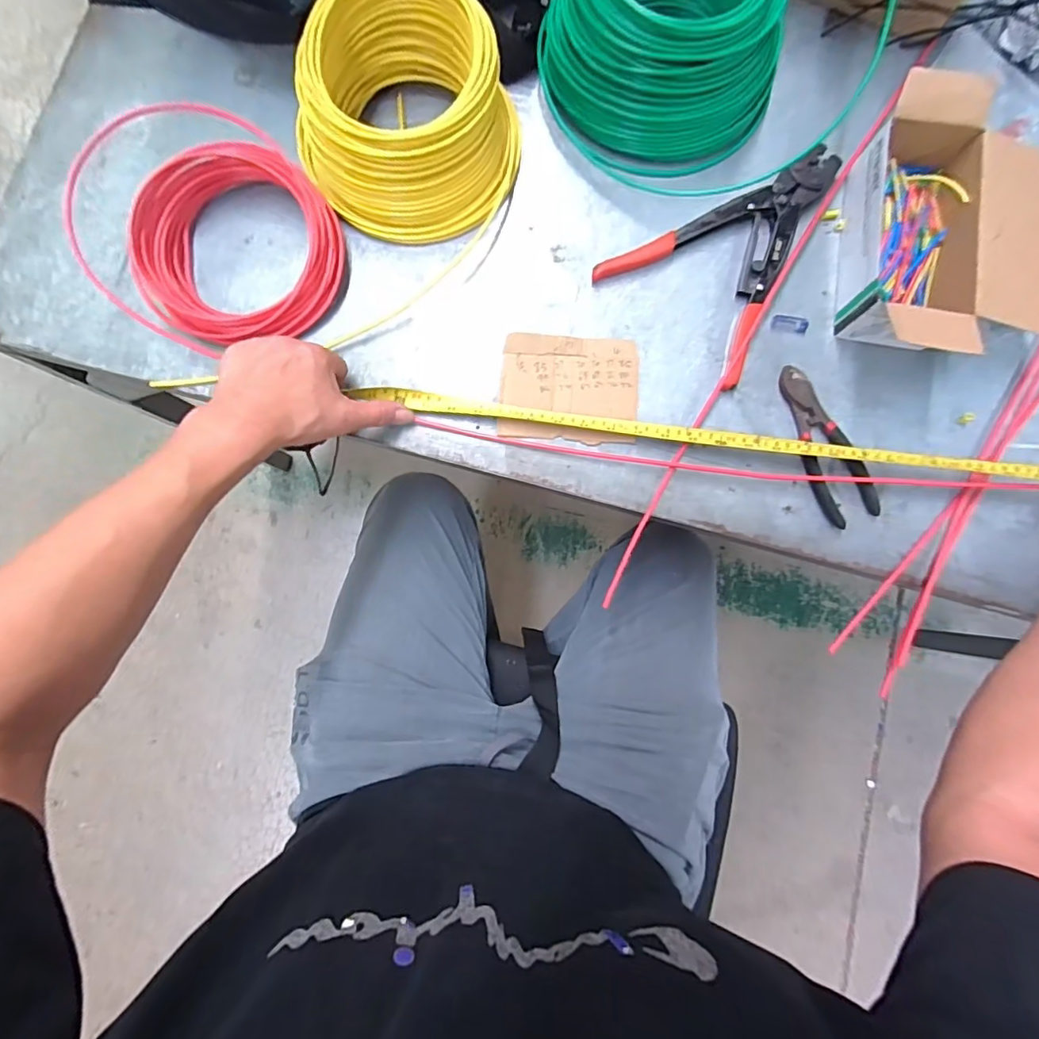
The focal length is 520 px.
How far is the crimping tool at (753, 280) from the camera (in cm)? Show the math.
Edges: (593, 281), (840, 160)
Physical size across the line of sight: about 27.6 cm
Apparent size = sqrt((840 - 593)^2 + (281 - 160)^2) = 275 px
Distance = focal length * physical size / apparent size = 520 * 27.6 / 275 = 52.2 cm
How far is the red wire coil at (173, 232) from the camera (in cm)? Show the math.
Edges: (64, 229), (342, 229)
Physical size across the line of sight: about 26.5 cm
Apparent size = 342 - 64 = 278 px
Distance = focal length * physical size / apparent size = 520 * 26.5 / 278 = 49.6 cm
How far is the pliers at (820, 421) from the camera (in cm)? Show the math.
Edges: (780, 371), (846, 524)
Physical size across the line of sight: about 15.9 cm
Apparent size = sqrt((846 - 780)^2 + (524 - 371)^2) = 167 px
Distance = focal length * physical size / apparent size = 520 * 15.9 / 167 = 49.5 cm
